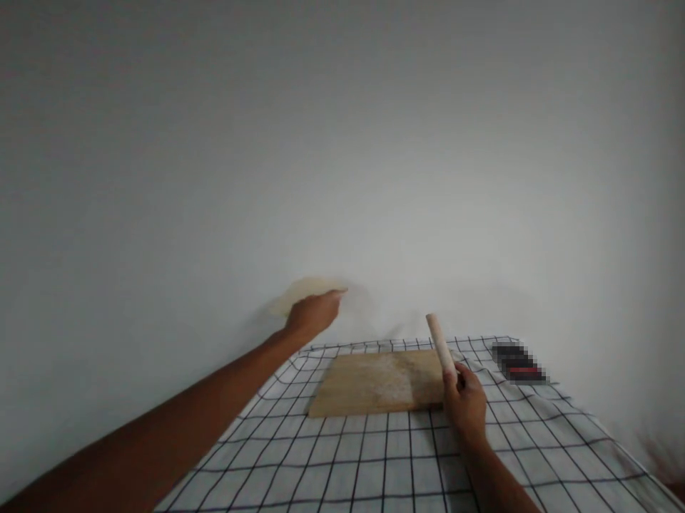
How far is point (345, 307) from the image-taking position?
67.5cm

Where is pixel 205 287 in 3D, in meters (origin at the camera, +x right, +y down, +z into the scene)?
(-0.330, 0.108, 0.704)

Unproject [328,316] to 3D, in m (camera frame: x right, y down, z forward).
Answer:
(-0.020, 0.142, 0.425)

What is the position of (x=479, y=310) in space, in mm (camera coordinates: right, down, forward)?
(379, 201, 553)

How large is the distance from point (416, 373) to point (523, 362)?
10.46 inches

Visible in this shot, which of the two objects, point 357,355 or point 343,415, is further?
point 357,355

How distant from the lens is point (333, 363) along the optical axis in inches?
23.61

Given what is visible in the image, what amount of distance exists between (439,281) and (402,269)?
0.372ft

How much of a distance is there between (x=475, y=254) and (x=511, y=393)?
1.339 ft

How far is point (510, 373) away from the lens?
0.413 meters

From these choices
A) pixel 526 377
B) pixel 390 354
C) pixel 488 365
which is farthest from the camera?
pixel 390 354

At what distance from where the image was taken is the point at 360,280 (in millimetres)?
662

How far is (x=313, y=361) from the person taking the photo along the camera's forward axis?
0.636 metres

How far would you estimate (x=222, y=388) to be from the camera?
316mm

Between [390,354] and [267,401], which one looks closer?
[267,401]

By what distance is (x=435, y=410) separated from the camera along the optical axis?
1.240 ft

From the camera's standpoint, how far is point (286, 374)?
59.9cm

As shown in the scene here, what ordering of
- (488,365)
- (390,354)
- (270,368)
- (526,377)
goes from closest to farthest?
(270,368)
(526,377)
(488,365)
(390,354)

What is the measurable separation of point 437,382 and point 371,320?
275 millimetres

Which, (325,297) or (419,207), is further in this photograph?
(419,207)

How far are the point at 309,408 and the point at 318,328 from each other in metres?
0.237

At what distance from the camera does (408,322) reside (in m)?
0.633

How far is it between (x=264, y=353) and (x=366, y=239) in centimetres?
40.3
